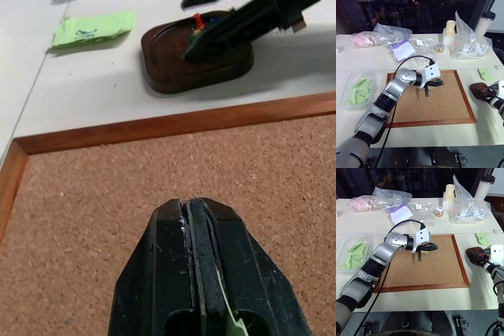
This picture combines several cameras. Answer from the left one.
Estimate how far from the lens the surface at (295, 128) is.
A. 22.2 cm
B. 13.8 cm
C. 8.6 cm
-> A
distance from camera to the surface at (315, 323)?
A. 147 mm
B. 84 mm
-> A
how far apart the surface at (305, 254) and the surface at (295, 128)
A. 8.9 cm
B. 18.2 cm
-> A
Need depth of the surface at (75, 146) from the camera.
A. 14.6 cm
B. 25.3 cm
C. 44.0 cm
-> B
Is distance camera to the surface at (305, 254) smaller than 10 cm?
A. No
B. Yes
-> A
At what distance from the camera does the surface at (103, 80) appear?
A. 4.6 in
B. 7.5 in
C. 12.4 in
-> C
